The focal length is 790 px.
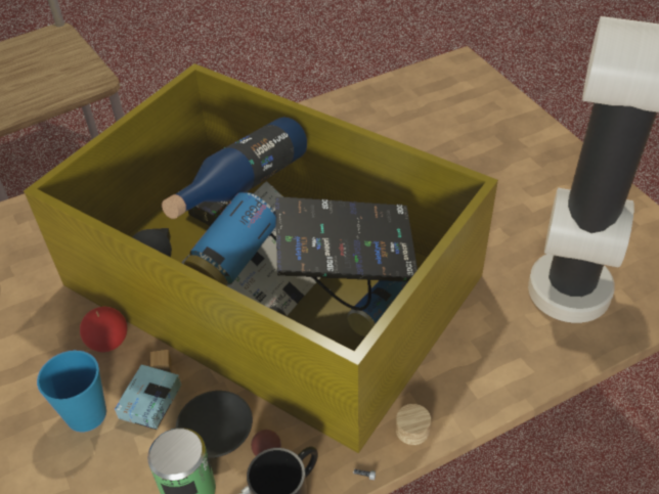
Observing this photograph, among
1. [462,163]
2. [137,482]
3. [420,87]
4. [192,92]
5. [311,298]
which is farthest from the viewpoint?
[420,87]

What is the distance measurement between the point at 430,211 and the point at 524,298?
0.216m

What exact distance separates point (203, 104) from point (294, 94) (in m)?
1.480

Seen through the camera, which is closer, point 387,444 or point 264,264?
point 387,444

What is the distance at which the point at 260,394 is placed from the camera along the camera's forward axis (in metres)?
1.190

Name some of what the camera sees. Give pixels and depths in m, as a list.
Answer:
- bowl (218, 420): 1.169 m
- jar (232, 238): 1.150 m
- can (182, 469): 1.000 m
- cylinder (412, 423): 1.124 m

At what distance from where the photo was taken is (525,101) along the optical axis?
5.545ft

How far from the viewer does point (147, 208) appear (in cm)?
146.0

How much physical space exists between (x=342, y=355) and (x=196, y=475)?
24.5cm

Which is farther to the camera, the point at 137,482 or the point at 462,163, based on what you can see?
the point at 462,163

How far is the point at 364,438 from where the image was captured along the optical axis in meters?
1.125

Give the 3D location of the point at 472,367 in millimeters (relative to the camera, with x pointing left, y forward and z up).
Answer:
(-222, 1224, -188)

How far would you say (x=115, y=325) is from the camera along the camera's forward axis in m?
1.232

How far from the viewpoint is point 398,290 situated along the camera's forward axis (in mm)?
1244

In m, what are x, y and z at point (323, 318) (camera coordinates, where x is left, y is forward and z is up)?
(0.009, 1.296, -0.118)

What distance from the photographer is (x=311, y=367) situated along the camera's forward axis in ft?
3.422

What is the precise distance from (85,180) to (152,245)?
152 mm

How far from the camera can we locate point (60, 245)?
4.143 ft
